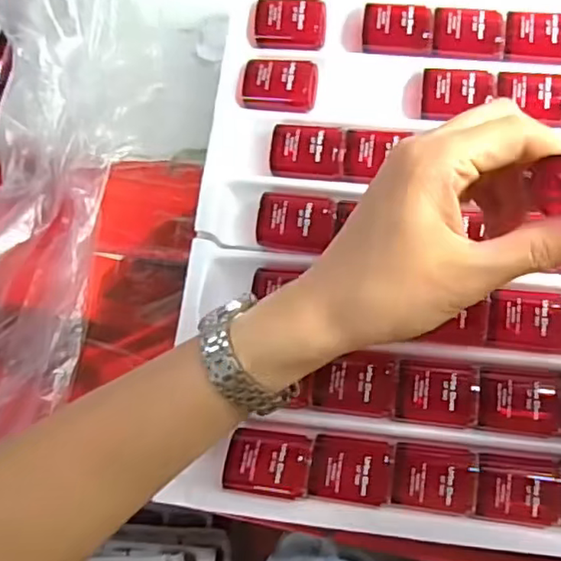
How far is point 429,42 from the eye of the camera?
0.330 m

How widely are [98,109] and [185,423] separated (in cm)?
26.7

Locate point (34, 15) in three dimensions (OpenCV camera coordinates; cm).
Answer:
(-15.3, -17.2, 40.4)

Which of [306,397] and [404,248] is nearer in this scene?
[404,248]

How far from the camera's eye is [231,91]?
358mm

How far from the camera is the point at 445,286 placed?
0.207 meters

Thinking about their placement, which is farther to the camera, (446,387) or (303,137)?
(303,137)

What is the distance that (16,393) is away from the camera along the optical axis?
1.342 feet

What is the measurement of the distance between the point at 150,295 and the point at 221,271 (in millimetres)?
109

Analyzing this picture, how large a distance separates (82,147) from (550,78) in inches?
11.87

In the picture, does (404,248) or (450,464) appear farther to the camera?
(450,464)

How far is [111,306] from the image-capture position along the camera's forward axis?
1.466 feet

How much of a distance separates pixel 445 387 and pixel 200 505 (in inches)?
5.61

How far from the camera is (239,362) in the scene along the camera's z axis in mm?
232

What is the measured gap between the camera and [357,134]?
1.084 ft

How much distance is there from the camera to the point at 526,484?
0.928 feet

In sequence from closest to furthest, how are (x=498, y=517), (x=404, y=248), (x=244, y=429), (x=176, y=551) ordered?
1. (x=404, y=248)
2. (x=498, y=517)
3. (x=244, y=429)
4. (x=176, y=551)

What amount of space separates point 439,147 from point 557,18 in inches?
7.25

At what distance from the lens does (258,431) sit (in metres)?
0.324

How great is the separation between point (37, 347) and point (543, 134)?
34.1 centimetres

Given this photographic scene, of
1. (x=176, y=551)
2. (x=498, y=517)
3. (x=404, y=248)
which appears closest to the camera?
(x=404, y=248)

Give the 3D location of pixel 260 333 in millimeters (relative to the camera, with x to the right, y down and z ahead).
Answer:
(-6, 19, 232)

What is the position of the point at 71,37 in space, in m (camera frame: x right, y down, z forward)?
(-0.133, -0.161, 0.408)
